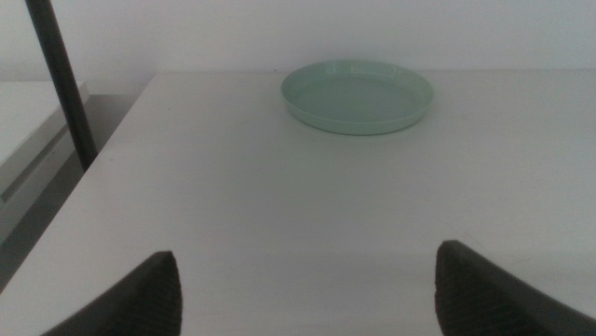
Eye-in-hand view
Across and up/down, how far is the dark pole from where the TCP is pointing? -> To line the gripper up with the dark pole, it should move 22.1 cm to the left and 1.5 cm up.
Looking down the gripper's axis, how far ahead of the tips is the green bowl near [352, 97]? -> Counting only the direction the gripper points, the green bowl is ahead of the jaw tips by 44.0 cm.
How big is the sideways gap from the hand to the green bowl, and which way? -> The off-center distance of the green bowl from the gripper centerline is 6.8 cm to the right.
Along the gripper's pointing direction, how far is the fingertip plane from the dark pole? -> Measured along the approach axis, the fingertips are short of the dark pole by 29.4 cm.
